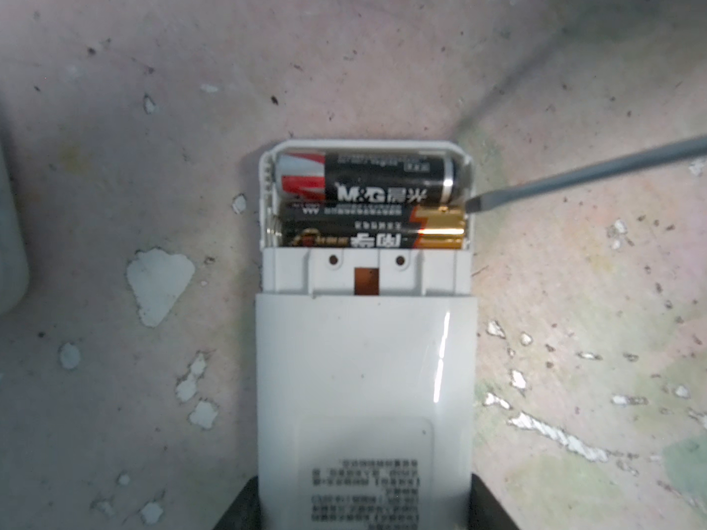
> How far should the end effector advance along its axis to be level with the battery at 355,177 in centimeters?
2.6
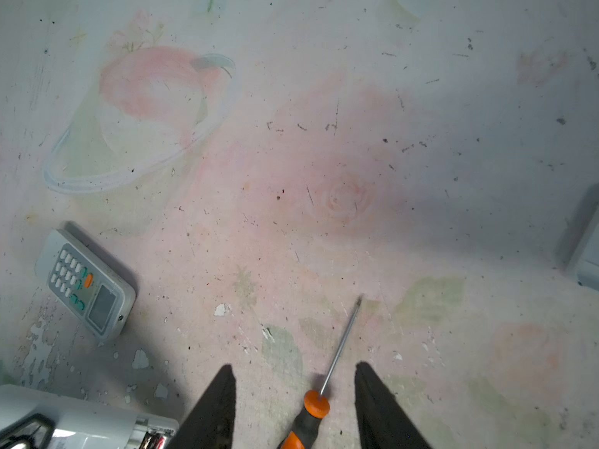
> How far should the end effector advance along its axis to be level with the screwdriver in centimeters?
4.3
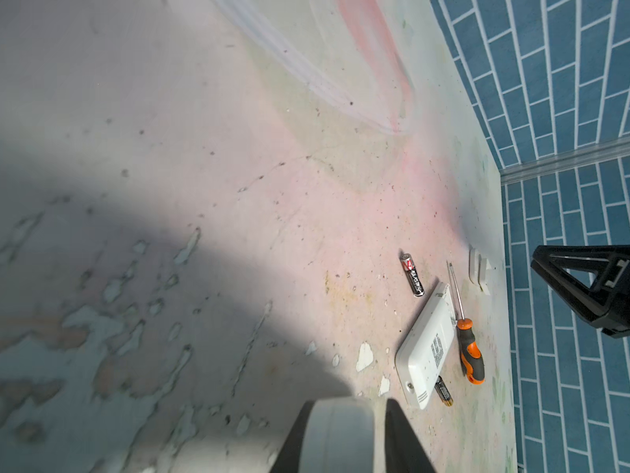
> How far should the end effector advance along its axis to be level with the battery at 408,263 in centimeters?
15.5
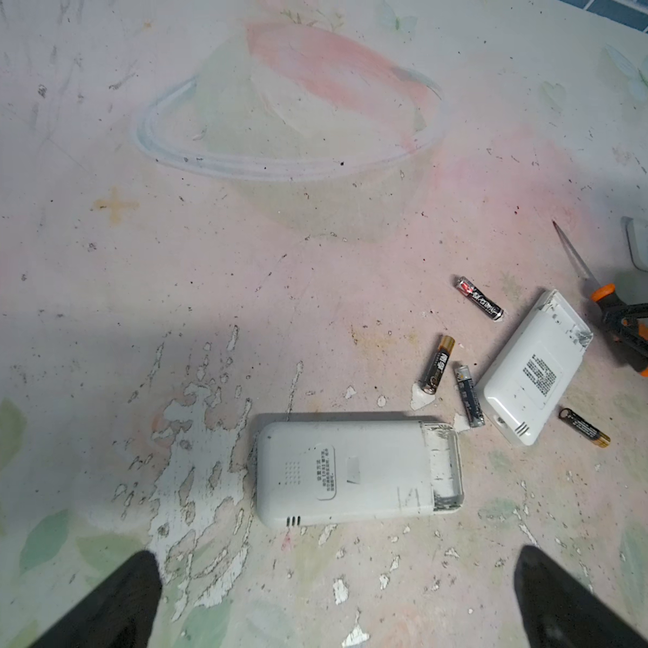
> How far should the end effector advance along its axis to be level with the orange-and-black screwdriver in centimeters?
24.4
